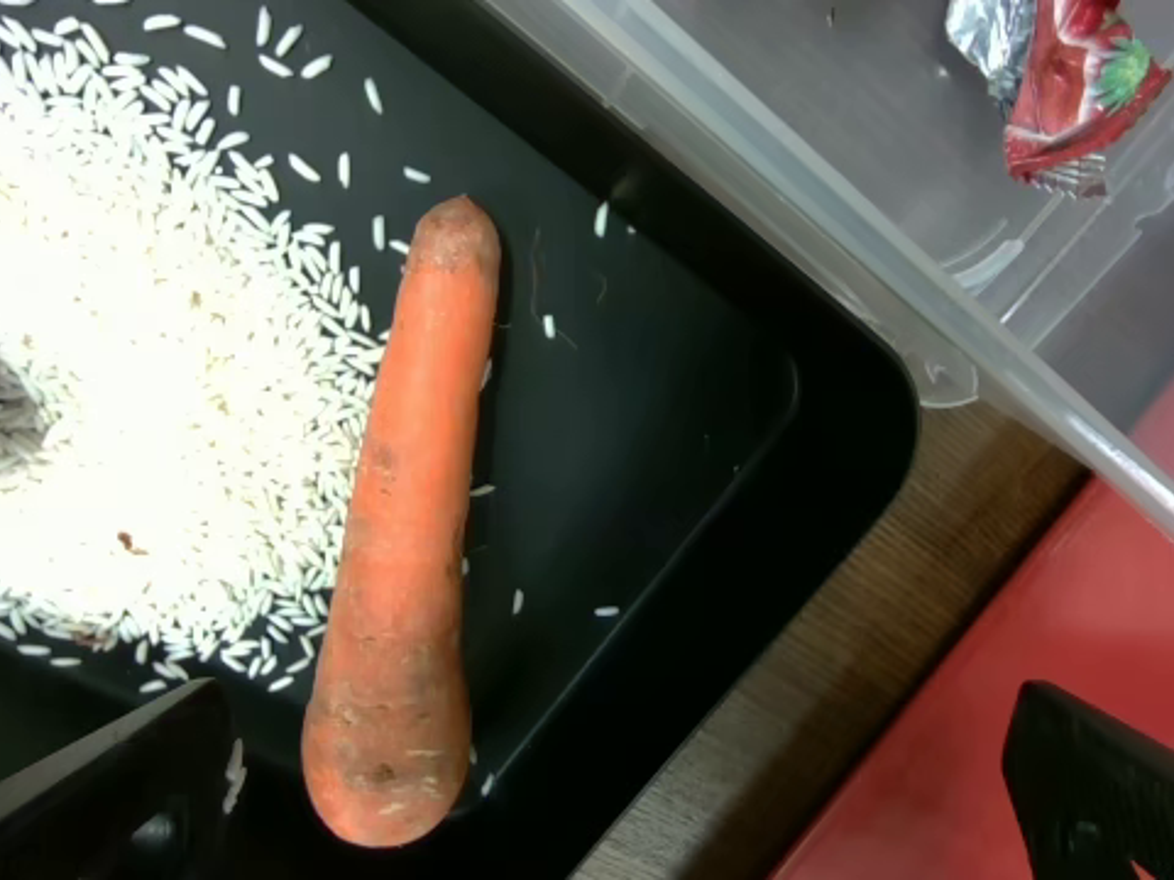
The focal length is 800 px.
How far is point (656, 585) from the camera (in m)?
0.209
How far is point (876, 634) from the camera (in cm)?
23.3
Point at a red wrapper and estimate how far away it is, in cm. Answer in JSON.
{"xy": [1096, 77], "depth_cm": 15.7}
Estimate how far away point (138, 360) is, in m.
0.166
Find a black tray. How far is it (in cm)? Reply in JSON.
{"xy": [700, 429], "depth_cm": 19.7}
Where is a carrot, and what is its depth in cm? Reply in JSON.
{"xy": [385, 744], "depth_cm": 17.0}
